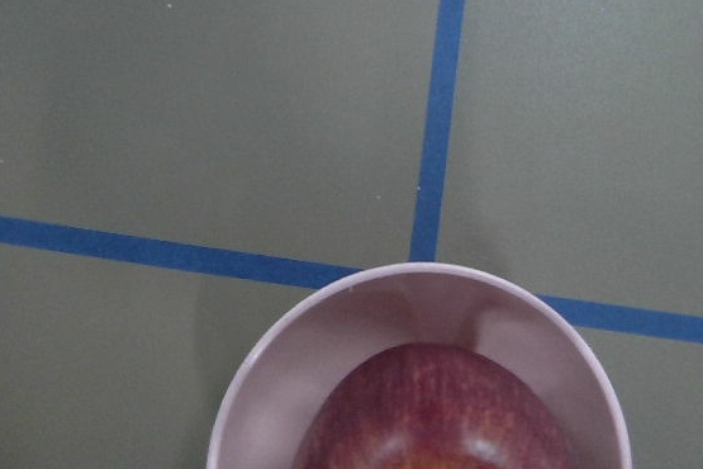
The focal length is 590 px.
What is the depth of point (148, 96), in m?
0.227
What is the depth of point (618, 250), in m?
0.229
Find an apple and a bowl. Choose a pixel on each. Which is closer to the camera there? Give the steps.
Apple: at (430, 412), depth ≈ 15.5 cm
Bowl: at (373, 311), depth ≈ 19.8 cm
Comparison: 15.5 < 19.8
Closer to the camera: apple
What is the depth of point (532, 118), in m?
0.232
